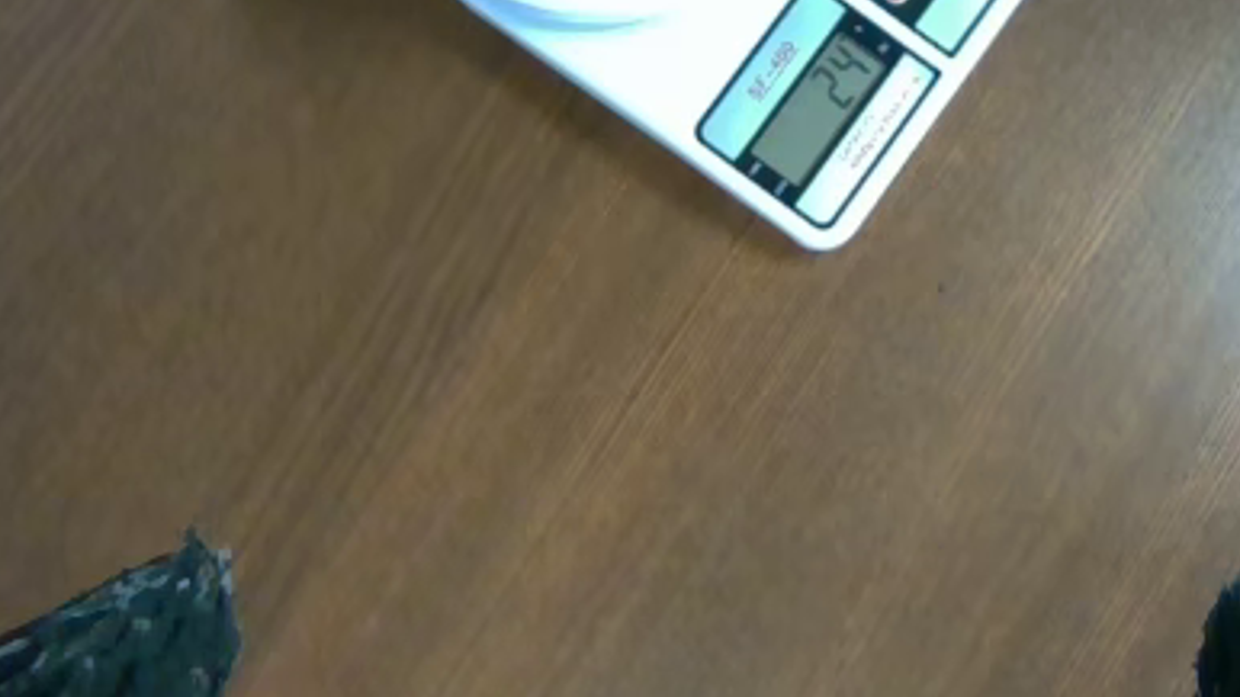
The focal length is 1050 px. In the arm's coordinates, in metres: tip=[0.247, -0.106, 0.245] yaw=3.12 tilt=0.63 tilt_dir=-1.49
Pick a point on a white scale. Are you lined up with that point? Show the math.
White scale: at (772, 27)
Where the gripper would land if lowered vertically: (782, 486)
Gap right in the image ≈ -0.003 m
Gap up in the image ≈ 0.151 m
Image right, in the arm's axes = (cos(yaw), sin(yaw)) = (cos(3.12), sin(3.12)) = (-1.000, 0.022)
Image up, in the arm's axes = (-sin(yaw), cos(yaw)) = (-0.022, -1.000)
Move = gap right × image right + gap up × image up = -0.003 × (-1.000, 0.022) + 0.151 × (-0.022, -1.000) = (0.000, -0.151) m
Target = tip + move = (0.247, -0.106) + (0.000, -0.151) = (0.247, -0.257) m
Length of the move = √(0.000² + (-0.151)²) = 0.151 m
Lined up (within 0.02 m)? 0.151 ≥ 0.02, so no
